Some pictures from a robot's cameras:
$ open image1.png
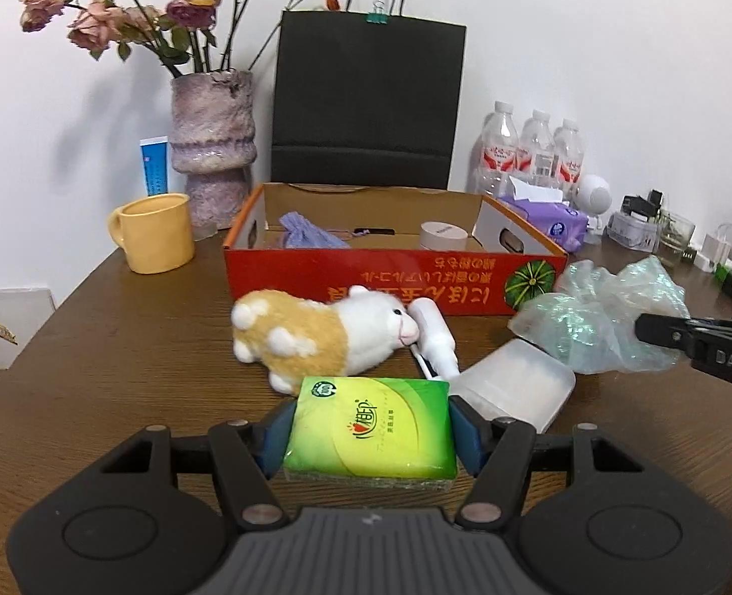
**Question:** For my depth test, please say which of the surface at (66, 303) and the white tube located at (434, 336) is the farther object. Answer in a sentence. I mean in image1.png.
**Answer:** Of the surface at (66, 303) and the white tube located at (434, 336), the one farther from the camera is the surface at (66, 303).

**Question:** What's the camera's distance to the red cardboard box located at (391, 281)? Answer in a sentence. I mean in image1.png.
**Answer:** The red cardboard box located at (391, 281) lies at roughly 12.9 inches from the camera.

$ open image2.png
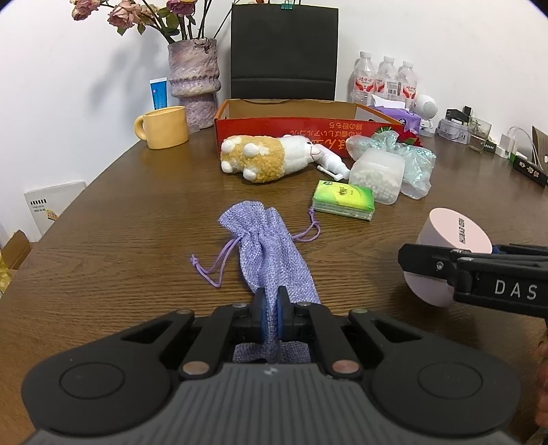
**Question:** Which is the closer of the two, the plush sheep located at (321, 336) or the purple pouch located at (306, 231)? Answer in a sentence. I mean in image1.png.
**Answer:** The plush sheep located at (321, 336) and the purple pouch located at (306, 231) differ in depth, and the closer of them is the plush sheep.

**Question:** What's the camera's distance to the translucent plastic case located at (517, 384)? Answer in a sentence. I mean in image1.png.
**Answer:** In camera coordinates, the translucent plastic case located at (517, 384) has a depth of 8.7 inches.

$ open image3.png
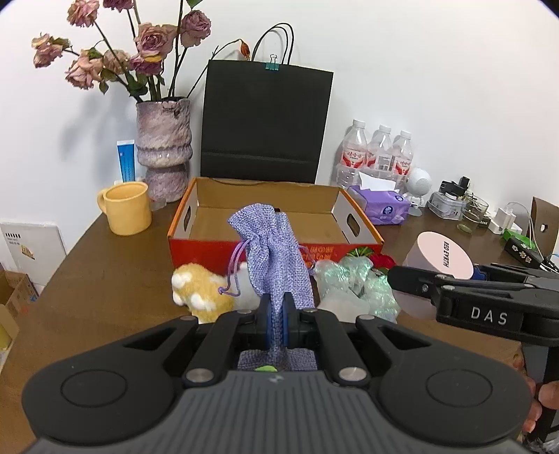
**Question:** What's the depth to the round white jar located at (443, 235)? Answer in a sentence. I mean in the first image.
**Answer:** By my estimate, the round white jar located at (443, 235) is 16.0 inches from the camera.

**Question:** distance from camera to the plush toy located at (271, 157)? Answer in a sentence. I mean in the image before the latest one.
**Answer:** The depth of the plush toy located at (271, 157) is 12.0 inches.

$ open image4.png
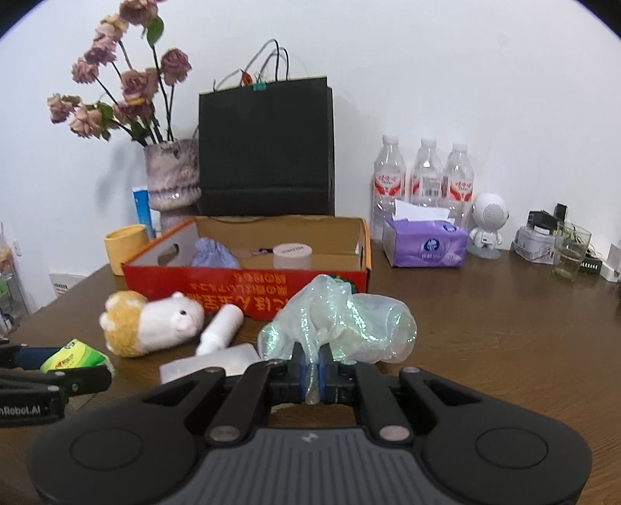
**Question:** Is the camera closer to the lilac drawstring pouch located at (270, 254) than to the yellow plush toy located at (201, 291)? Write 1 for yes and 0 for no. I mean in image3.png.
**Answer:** 1

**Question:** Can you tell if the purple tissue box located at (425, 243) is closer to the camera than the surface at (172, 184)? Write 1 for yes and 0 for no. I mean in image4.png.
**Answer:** 1

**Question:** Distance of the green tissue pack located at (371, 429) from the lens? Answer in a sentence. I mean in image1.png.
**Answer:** Looking through the camera, the green tissue pack located at (371, 429) is about 5.2 inches away.

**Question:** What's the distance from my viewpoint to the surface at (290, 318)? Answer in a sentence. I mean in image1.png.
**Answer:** Along the camera's viewing axis, the surface at (290, 318) is 9.4 inches out.

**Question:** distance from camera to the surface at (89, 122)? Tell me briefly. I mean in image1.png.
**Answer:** The depth of the surface at (89, 122) is 19.9 inches.

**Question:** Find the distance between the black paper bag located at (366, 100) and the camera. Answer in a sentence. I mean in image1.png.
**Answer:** The black paper bag located at (366, 100) sits 18.0 inches from the camera.

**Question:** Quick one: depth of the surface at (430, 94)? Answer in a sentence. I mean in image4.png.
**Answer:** The range from the camera to the surface at (430, 94) is 18.4 inches.

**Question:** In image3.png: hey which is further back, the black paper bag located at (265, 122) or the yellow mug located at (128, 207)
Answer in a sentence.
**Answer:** Between the black paper bag located at (265, 122) and the yellow mug located at (128, 207), the object deeper in the scene is the black paper bag.

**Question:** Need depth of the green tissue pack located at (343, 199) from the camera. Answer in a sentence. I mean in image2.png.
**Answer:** Measured from the camera, the green tissue pack located at (343, 199) is 10.3 inches away.

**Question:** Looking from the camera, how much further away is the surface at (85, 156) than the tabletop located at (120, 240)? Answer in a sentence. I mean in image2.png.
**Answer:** With the tabletop located at (120, 240) set to zero depth, the surface at (85, 156) sits at 18.5 inches.

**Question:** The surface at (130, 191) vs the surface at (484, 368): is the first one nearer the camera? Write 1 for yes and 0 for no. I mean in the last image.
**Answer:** 0

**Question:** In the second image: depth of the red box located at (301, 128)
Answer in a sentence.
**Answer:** Looking through the camera, the red box located at (301, 128) is about 15.0 inches away.

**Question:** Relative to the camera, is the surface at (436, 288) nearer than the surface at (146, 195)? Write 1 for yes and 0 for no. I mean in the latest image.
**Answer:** 1

